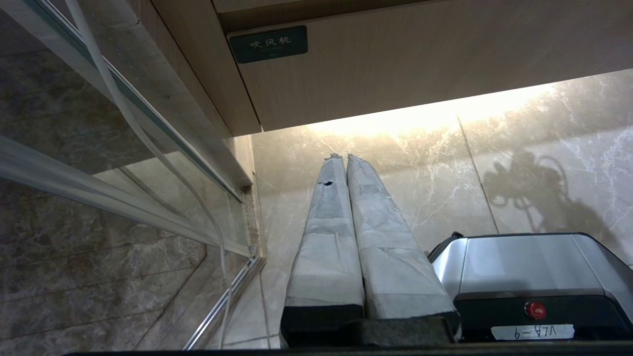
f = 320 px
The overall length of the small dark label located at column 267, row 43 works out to 0.090 m.
